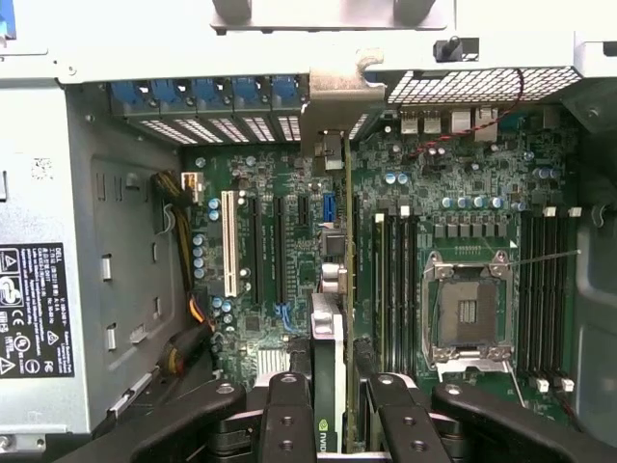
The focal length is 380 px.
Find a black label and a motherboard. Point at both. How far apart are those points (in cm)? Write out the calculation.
Black label: at (35, 325), depth ~ 17.7 cm
Motherboard: at (461, 221), depth ~ 31.5 cm
Offset in the image plane ~ 26.2 cm
Depth offset = 31.5 - 17.7 = 13.8 cm
Total distance = sqrt(offset in the image plane**2 + depth offset**2) = sqrt(26.2**2 + 13.8**2) = 29.6 cm
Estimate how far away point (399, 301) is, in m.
0.319
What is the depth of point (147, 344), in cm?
24.7
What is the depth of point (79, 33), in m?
0.327
